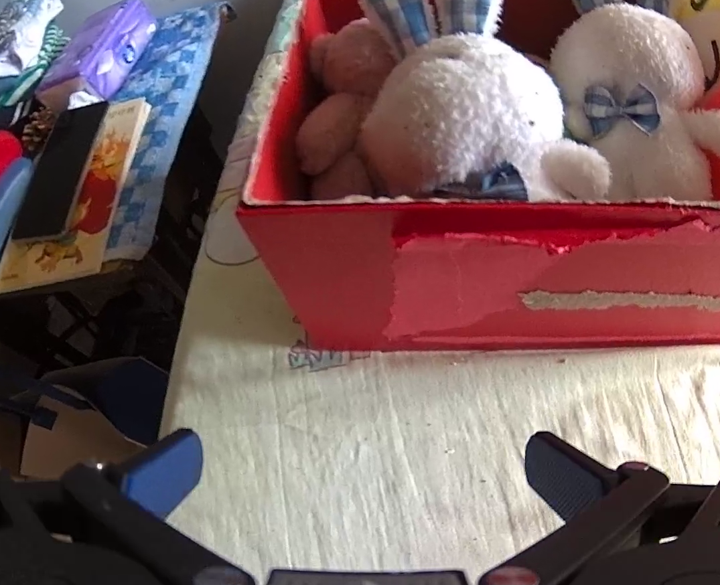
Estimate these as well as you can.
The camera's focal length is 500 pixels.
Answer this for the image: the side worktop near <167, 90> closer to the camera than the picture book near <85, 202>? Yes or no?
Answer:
No
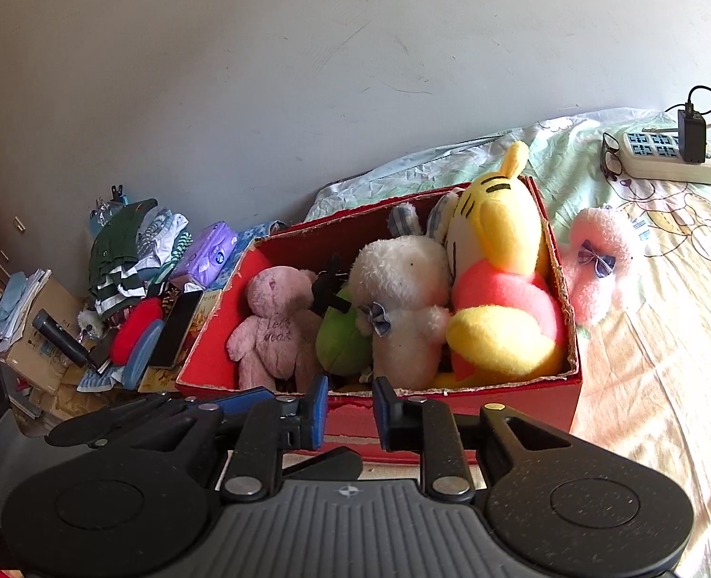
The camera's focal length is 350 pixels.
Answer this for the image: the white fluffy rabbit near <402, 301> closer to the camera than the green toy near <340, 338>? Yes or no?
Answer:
Yes
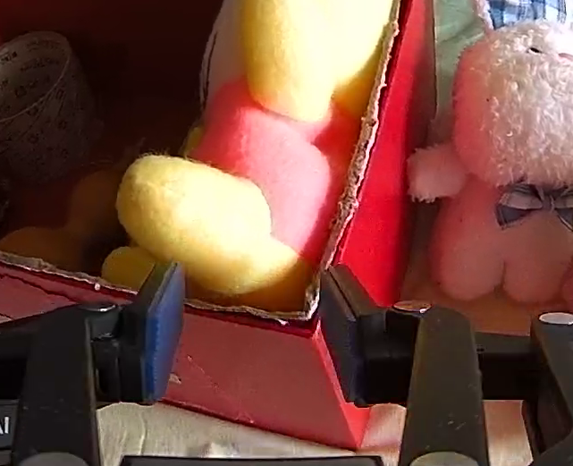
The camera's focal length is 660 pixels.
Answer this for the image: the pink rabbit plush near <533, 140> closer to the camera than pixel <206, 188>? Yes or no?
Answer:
No
